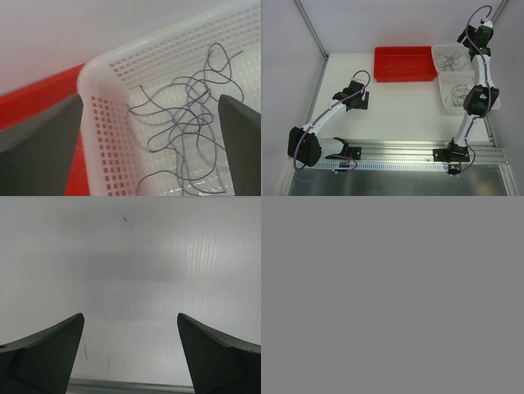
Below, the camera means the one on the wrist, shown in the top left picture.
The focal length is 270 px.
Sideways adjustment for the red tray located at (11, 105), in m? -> About 0.253 metres left.
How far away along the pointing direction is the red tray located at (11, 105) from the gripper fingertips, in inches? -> Looks like 7.1 inches.
